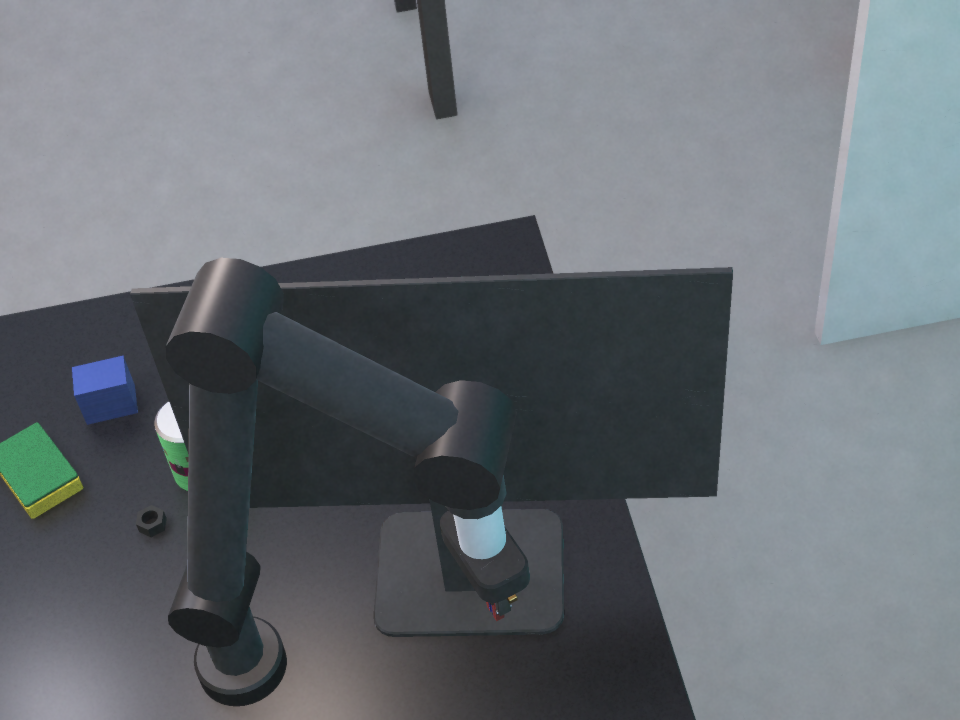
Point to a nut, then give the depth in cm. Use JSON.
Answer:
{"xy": [149, 515], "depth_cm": 183.9}

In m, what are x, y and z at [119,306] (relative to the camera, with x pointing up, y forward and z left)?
(0.075, 2.094, 0.506)

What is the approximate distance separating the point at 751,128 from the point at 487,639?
1.84 m

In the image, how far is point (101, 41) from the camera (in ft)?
11.92

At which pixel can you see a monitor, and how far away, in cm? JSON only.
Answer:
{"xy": [572, 385], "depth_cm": 148.8}

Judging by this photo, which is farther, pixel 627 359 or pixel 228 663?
pixel 228 663

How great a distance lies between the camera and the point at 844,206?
2.55 metres

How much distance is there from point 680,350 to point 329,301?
0.34 metres

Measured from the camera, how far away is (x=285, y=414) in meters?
1.53

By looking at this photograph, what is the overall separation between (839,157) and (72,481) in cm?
137.5

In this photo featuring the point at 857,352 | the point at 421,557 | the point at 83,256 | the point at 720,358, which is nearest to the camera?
the point at 720,358

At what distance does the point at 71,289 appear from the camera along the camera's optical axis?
10.080ft

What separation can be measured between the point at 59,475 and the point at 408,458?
53.0cm

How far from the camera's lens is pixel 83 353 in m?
2.04

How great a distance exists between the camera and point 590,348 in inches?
56.89

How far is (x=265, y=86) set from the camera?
11.376ft

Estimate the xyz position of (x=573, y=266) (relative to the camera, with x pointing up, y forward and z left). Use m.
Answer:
(0.189, 3.006, -0.189)

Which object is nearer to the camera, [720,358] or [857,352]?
[720,358]

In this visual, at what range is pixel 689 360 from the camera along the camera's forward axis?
1.46m
